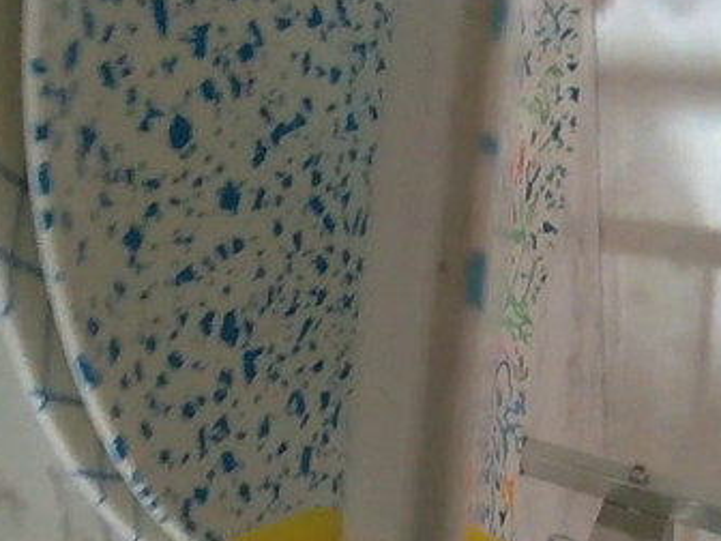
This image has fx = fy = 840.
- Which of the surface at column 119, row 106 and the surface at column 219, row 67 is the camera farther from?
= surface at column 219, row 67
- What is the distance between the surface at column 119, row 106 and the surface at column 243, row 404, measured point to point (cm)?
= 7.1
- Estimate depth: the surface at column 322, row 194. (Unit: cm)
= 19.7
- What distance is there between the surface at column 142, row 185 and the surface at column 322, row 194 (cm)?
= 5.8
